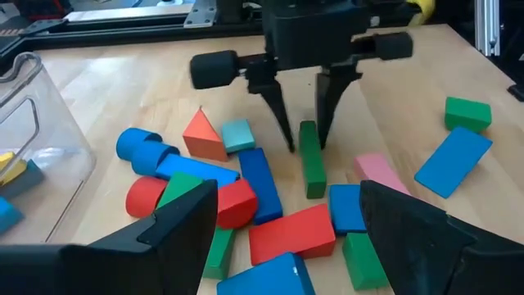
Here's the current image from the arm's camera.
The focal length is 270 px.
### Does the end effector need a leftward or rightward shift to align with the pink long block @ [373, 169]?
right

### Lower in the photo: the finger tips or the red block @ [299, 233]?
the red block @ [299, 233]

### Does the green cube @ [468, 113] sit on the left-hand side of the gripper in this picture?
no

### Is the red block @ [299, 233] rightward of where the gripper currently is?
yes

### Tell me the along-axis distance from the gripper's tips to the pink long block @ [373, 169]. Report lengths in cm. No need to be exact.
11 centimeters

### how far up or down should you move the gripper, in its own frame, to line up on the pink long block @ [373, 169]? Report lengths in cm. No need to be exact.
down 4 centimeters

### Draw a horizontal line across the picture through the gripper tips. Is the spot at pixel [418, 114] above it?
yes

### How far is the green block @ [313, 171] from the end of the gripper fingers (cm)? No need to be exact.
12 centimeters

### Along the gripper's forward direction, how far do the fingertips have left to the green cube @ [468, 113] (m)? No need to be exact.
0.16 meters

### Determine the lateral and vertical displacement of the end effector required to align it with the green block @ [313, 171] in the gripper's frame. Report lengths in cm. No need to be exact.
right 3 centimeters / down 4 centimeters

